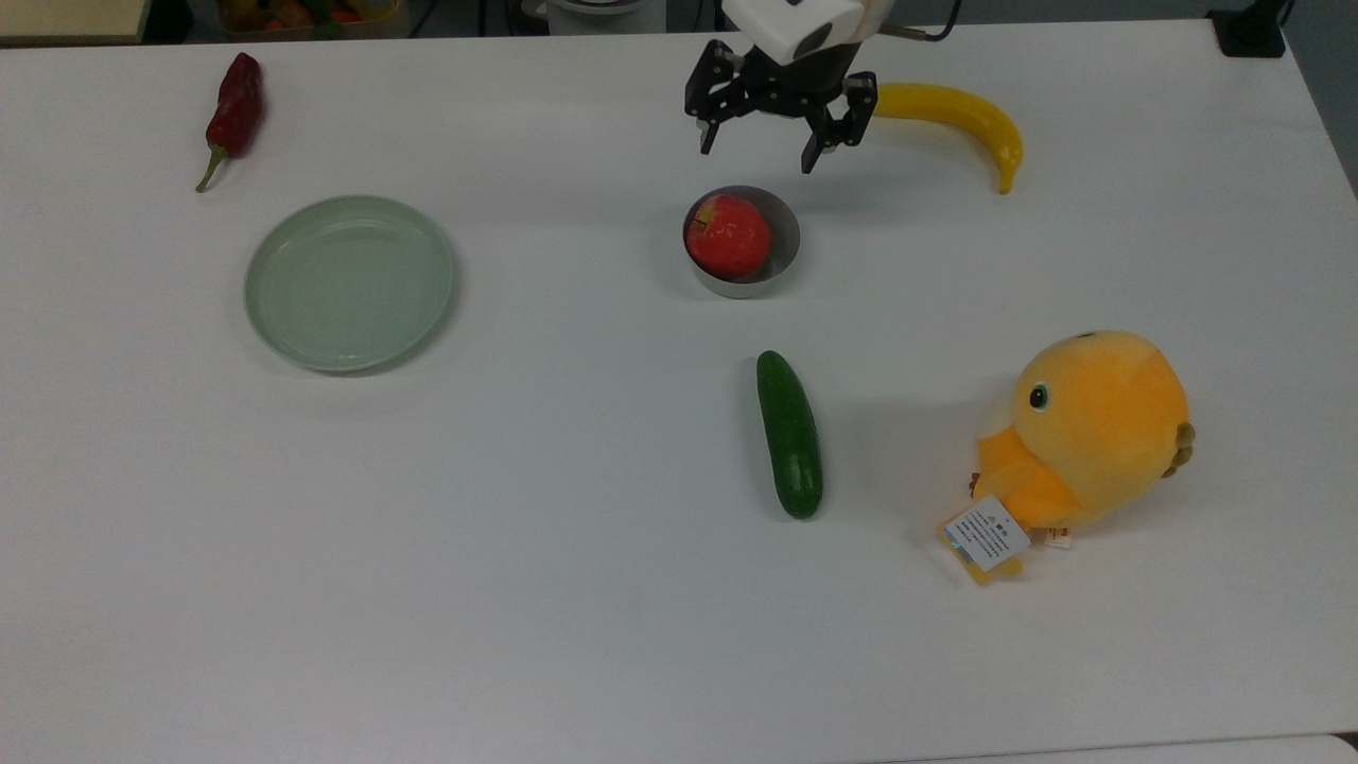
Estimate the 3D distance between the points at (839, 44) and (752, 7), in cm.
8.8
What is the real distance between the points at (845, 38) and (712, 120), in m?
0.15
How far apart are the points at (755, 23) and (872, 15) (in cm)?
8.6
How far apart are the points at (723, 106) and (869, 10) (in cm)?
15.9
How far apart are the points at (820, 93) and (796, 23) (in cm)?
13.3
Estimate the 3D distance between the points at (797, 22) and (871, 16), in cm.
6.2
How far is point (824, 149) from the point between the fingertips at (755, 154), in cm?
6.1
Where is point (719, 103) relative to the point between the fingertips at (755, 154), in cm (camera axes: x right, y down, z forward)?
-3.4, -3.1, -4.7
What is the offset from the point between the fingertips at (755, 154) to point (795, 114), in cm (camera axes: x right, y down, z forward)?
2.7, -1.8, -6.0
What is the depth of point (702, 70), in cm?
75.0
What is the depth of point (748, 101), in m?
0.75
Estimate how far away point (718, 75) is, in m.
0.74
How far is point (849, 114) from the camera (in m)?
0.80
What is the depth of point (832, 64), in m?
0.69
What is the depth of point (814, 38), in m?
0.64
